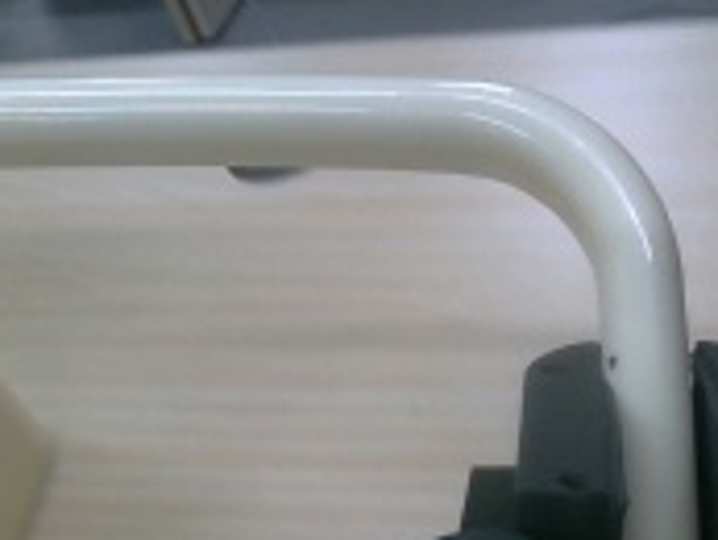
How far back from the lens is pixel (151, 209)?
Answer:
0.419 meters
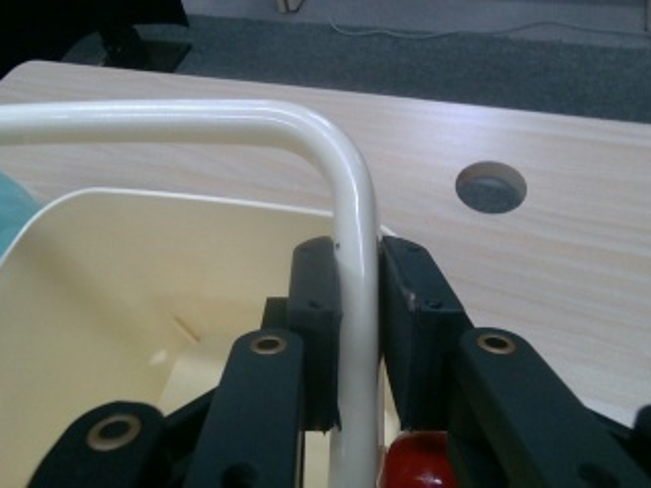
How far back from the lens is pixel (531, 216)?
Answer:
0.310 meters
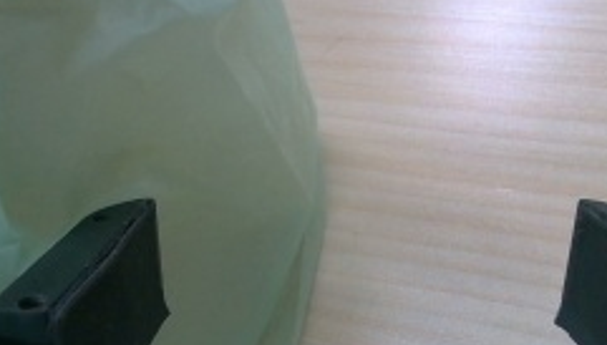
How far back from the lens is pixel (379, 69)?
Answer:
0.230 meters
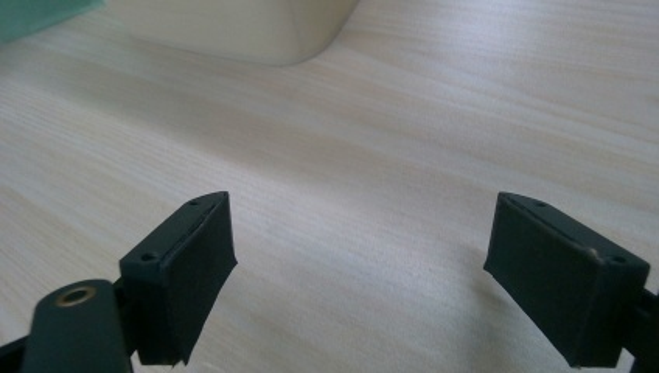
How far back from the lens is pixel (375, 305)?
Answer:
0.111 meters
